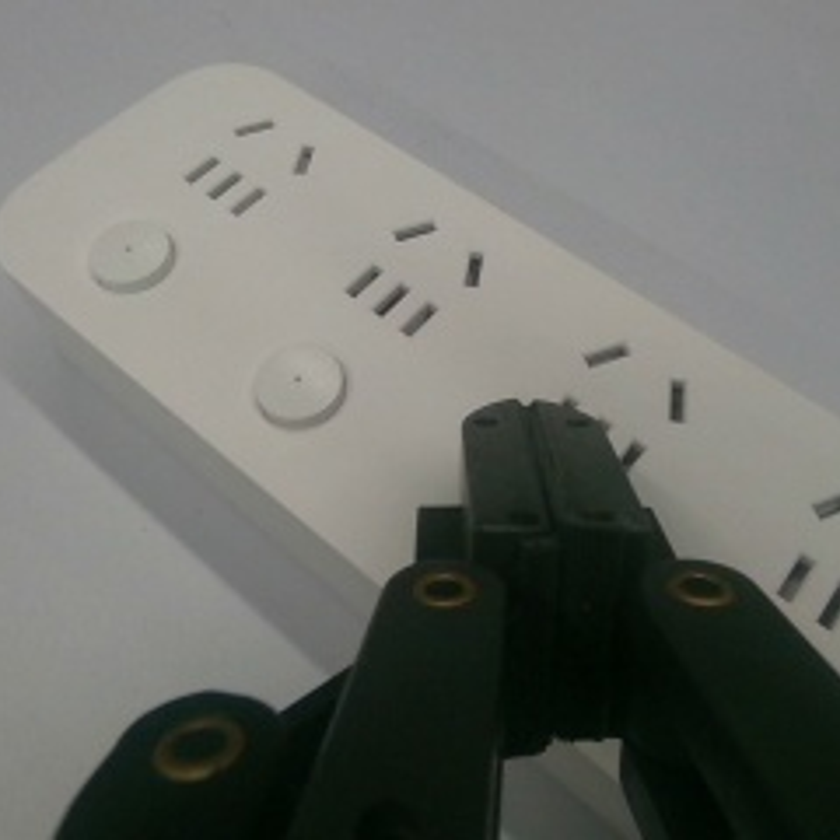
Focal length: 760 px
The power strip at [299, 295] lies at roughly 0.13 m from the camera.
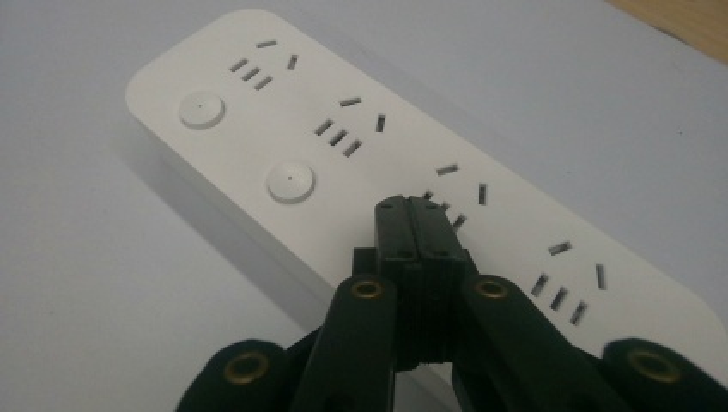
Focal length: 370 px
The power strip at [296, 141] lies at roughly 0.12 m from the camera.
